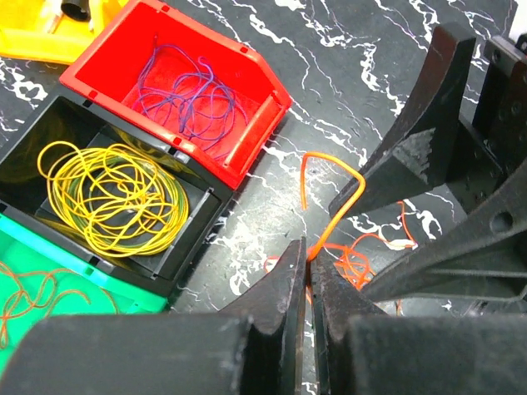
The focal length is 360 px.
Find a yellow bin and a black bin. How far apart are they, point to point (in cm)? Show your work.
Yellow bin: at (32, 33), depth ~ 36.6 cm
Black bin: at (9, 186), depth ~ 31.7 cm
Difference in the image plane ~ 16.1 cm
Depth difference = 36.6 - 31.7 = 4.9 cm
Distance = sqrt(difference in the image plane**2 + depth difference**2) = sqrt(16.1**2 + 4.9**2) = 16.8 cm
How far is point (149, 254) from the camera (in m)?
0.364
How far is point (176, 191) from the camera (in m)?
0.374
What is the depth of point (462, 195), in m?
0.216
